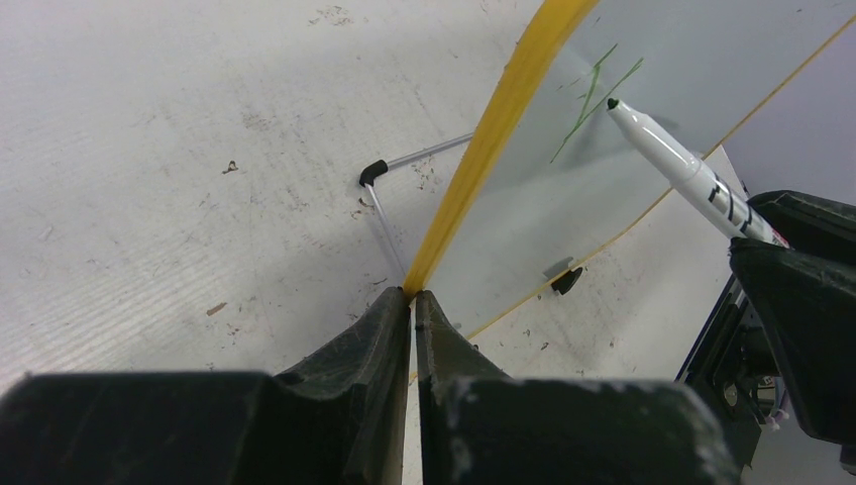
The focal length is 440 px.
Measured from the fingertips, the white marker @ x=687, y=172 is 9 cm away.
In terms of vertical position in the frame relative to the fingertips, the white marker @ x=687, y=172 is further up.
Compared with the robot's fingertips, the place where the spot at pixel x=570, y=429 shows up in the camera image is lower.
